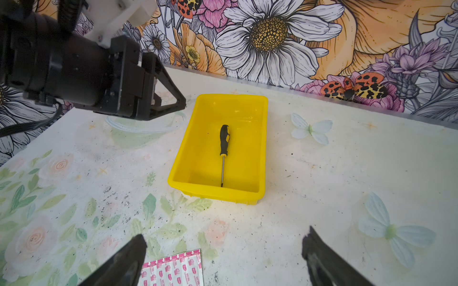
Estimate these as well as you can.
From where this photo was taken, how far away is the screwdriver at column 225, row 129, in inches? It's roughly 16.0 inches from the lens.
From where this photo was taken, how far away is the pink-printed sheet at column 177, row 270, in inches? It's roughly 11.3 inches from the lens.
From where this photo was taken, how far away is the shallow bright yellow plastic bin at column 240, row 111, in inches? It's roughly 16.8 inches from the lens.
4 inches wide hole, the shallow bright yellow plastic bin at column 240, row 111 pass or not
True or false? false
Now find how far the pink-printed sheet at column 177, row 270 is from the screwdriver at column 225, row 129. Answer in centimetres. They're about 29.1 centimetres apart.
